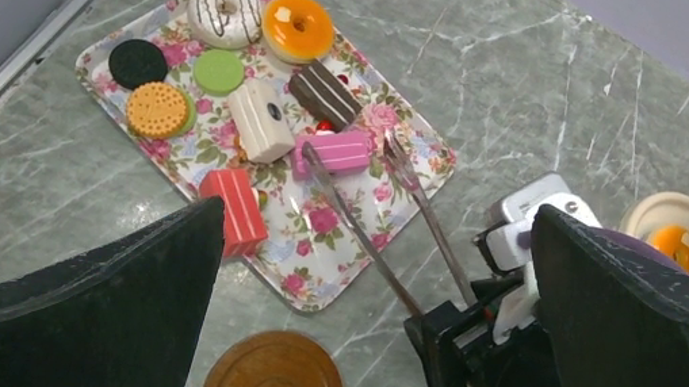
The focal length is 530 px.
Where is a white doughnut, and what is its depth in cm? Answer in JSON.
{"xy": [224, 11], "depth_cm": 49.3}
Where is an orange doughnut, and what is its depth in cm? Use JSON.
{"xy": [295, 22], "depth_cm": 50.3}
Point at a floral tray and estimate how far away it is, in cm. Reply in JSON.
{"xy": [310, 259], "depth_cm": 45.8}
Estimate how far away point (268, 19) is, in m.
0.484
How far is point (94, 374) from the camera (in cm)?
8.7
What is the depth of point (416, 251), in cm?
49.5
